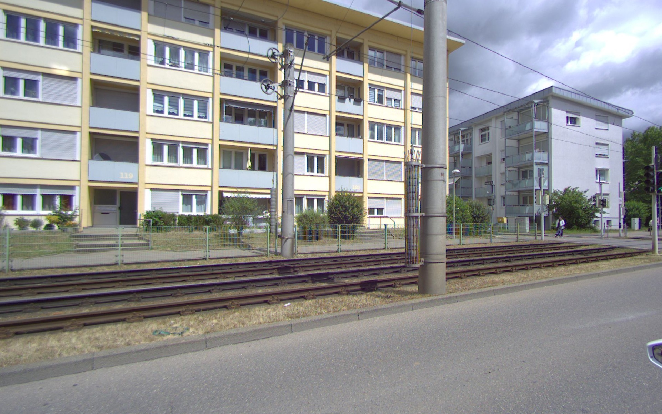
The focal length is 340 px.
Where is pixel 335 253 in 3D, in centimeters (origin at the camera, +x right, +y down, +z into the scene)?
(10, 170, 1364)

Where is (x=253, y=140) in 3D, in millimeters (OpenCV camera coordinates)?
(-4852, -4026, 20721)

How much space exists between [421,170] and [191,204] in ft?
53.3

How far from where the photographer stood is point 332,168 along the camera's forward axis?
2285 centimetres

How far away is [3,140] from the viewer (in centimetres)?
1614

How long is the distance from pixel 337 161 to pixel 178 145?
10356mm

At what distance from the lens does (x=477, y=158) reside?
45786mm

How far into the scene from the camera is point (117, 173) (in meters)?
17.6

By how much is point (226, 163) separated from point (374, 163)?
10.3m

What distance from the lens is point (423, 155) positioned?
6341mm

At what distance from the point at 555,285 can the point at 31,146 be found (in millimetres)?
22042

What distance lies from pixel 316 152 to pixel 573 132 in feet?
98.1

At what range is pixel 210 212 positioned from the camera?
64.2 feet

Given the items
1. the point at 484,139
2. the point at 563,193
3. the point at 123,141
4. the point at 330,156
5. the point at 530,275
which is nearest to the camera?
the point at 530,275

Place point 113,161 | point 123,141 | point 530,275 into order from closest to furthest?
point 530,275
point 113,161
point 123,141

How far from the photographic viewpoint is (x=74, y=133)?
56.0ft

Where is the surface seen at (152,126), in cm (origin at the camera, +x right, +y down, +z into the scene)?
(-986, -434, 1849)

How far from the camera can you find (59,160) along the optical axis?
1674 cm

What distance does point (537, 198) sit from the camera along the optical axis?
21656mm

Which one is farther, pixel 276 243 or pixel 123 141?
pixel 123 141

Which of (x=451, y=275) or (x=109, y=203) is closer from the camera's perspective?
(x=451, y=275)

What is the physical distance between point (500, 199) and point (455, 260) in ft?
113
